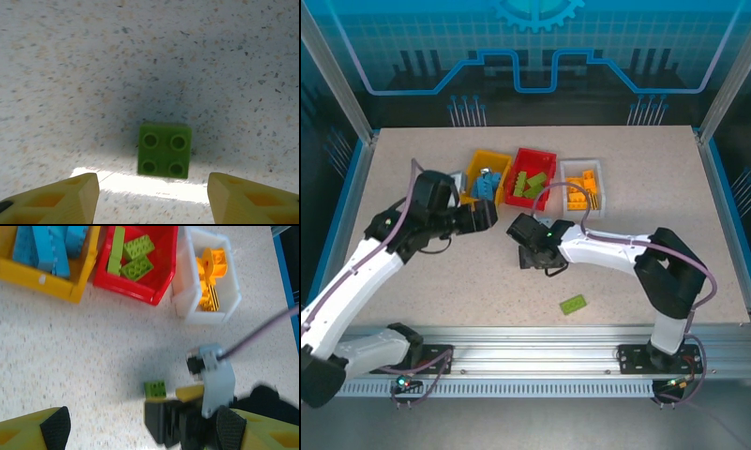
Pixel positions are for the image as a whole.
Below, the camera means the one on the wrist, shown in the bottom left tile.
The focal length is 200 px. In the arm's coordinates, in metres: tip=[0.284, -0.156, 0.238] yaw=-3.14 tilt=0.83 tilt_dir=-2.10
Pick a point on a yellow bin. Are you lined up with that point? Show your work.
Yellow bin: pixel (40, 274)
Spot straight below the gripper: (69, 398)
Gap right in the image ≈ -0.058 m
Gap up in the image ≈ 0.164 m
Image right, in the arm's axes = (cos(yaw), sin(yaw)) = (cos(-3.14), sin(-3.14)) = (-1.000, -0.002)
Image up, in the arm's axes = (-sin(yaw), cos(yaw)) = (0.002, -1.000)
Move = gap right × image right + gap up × image up = -0.058 × (-1.000, -0.002) + 0.164 × (0.002, -1.000) = (0.058, -0.164) m
Target = tip + move = (0.284, -0.156) + (0.058, -0.164) = (0.342, -0.320) m
Distance to move = √(0.058² + (-0.164)²) = 0.174 m
Lined up (within 0.02 m)? 0.174 ≥ 0.02, so no
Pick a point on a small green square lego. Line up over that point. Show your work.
Small green square lego: pixel (155, 387)
Spot straight below the gripper: (69, 398)
Gap right in the image ≈ 0.135 m
Gap up in the image ≈ 0.017 m
Image right, in the arm's axes = (cos(yaw), sin(yaw)) = (cos(-3.14), sin(-3.14)) = (-1.000, -0.002)
Image up, in the arm's axes = (-sin(yaw), cos(yaw)) = (0.002, -1.000)
Move = gap right × image right + gap up × image up = 0.135 × (-1.000, -0.002) + 0.017 × (0.002, -1.000) = (-0.135, -0.017) m
Target = tip + move = (0.284, -0.156) + (-0.135, -0.017) = (0.149, -0.173) m
Distance to move = √((-0.135)² + (-0.017)²) = 0.136 m
Already lined up (within 0.02 m)? 0.136 ≥ 0.02, so no
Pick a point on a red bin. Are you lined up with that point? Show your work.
Red bin: pixel (130, 282)
Spot straight below the gripper: (69, 398)
Gap right in the image ≈ 0.073 m
Gap up in the image ≈ 0.186 m
Image right, in the arm's axes = (cos(yaw), sin(yaw)) = (cos(-3.14), sin(-3.14)) = (-1.000, -0.002)
Image up, in the arm's axes = (-sin(yaw), cos(yaw)) = (0.002, -1.000)
Move = gap right × image right + gap up × image up = 0.073 × (-1.000, -0.002) + 0.186 × (0.002, -1.000) = (-0.073, -0.186) m
Target = tip + move = (0.284, -0.156) + (-0.073, -0.186) = (0.211, -0.342) m
Distance to move = √((-0.073)² + (-0.186)²) = 0.200 m
Lined up (within 0.02 m)? 0.200 ≥ 0.02, so no
